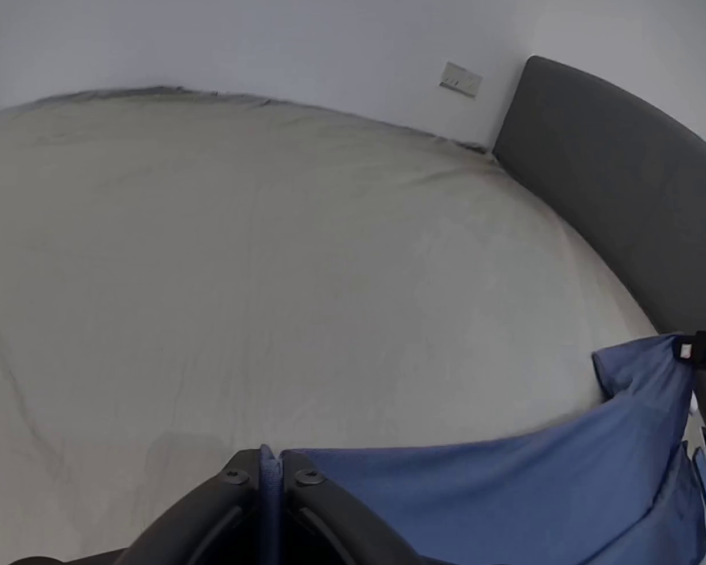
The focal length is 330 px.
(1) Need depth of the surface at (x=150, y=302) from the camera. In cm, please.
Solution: 25 centimeters.
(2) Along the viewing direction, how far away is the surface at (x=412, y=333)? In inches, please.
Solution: 13 inches.
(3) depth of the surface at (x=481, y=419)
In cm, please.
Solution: The surface at (x=481, y=419) sits about 28 centimeters away.
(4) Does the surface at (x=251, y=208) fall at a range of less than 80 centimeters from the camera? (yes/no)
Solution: Yes
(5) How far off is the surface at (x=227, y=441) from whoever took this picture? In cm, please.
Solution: 19 centimeters, roughly.
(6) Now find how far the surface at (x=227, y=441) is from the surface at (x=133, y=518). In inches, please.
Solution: About 3 inches, straight-line.
